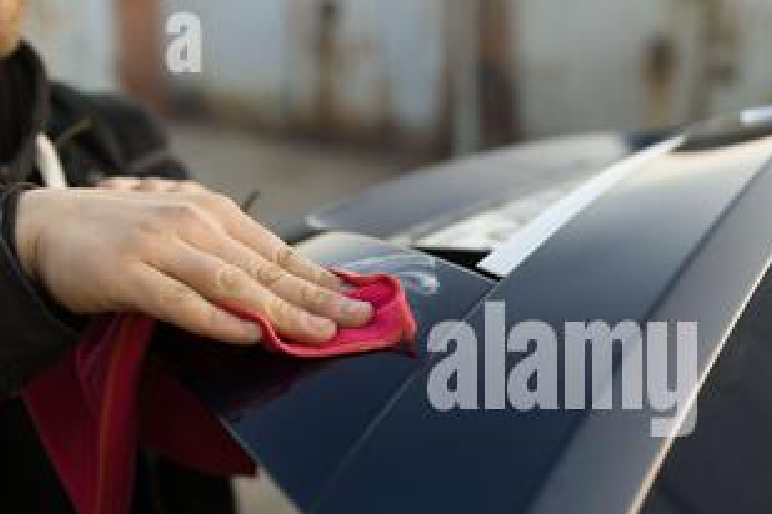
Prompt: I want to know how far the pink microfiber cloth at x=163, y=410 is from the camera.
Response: It's roughly 1180 mm from the lens.

